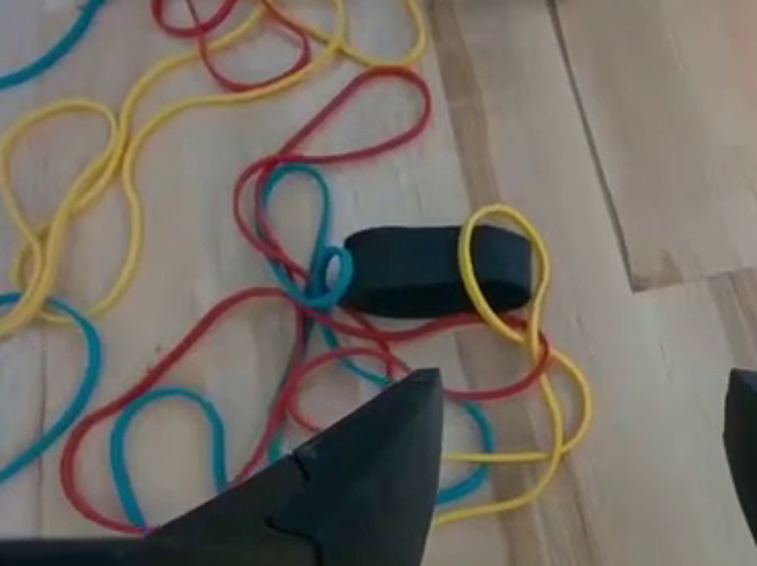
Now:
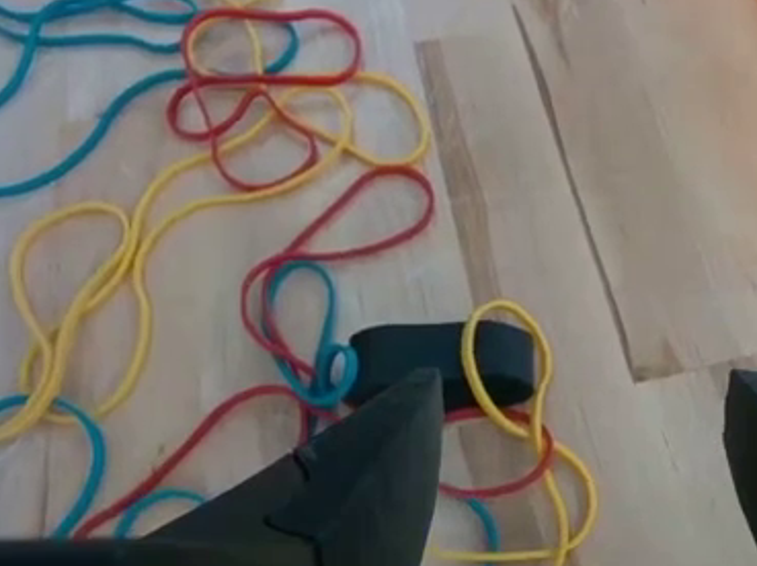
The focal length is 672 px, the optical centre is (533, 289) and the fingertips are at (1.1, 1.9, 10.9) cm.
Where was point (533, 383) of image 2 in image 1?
[530, 289]
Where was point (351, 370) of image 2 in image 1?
[346, 273]
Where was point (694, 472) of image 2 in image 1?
[689, 385]
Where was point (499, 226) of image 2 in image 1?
[498, 130]
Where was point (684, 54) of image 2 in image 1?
out of view
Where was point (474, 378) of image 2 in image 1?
[472, 285]
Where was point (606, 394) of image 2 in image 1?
[603, 302]
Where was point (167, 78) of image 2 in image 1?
out of view
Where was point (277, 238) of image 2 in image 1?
[270, 140]
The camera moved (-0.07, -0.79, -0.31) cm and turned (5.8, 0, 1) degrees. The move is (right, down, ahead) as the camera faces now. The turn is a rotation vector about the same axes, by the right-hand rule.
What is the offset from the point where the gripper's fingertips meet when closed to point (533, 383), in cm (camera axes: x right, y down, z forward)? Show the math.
In image 1: (530, 289)
Lens distortion: small
Corrected for the turn = (530, 289) rotated by (-5.8, 0, -1) degrees = (531, 357)
Parallax in y = 357 − 383 = -26 px
Pixels from centre = 357 − 289 = 68 px
Depth = (focal length × move down − pixels from centre × move ahead) ÷ parallax = (672 × (-0.79) − 68 × (-0.31)) ÷ (-26) = (-530.88 − (-21.08)) ÷ (-26) = -509.8 ÷ (-26) = 19.6 cm
Right of the camera = (x − centre x) × depth ÷ focal length = (533 − 533) × 19.6 ÷ 672 = 0.0 cm
Down from the camera = (y − centre y) × depth ÷ focal length = (383 − 289) × 19.6 ÷ 672 = 2.7 cm
Offset = (right, down, depth) − fingertips = (0.0, 2.7, 19.6) − (1.1, 1.9, 10.9) = (-1.1, 0.8, 8.7) cm
Between the fingers? no
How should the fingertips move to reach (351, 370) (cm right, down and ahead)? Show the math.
In image 1: (346, 273)
Lens distortion: small
Corrected for the turn = (346, 273) rotated by (-5.8, 0, -1) degrees = (346, 344)
Parallax in y = 344 − 370 = -26 px
Pixels from centre = 344 − 289 = 55 px
Depth = (focal length × move down − pixels from centre × move ahead) ÷ parallax = (672 × (-0.79) − 55 × (-0.31)) ÷ (-26) = (-530.88 − (-17.05)) ÷ (-26) = -513.83 ÷ (-26) = 19.8 cm
Right of the camera = (x − centre x) × depth ÷ focal length = (351 − 533) × 19.8 ÷ 672 = -5.4 cm
Down from the camera = (y − centre y) × depth ÷ focal length = (370 − 289) × 19.8 ÷ 672 = 2.4 cm
Offset = (right, down, depth) − fingertips = (-5.4, 2.4, 19.8) − (1.1, 1.9, 10.9) = (-6.5, 0.5, 8.9) cm
Between the fingers? no
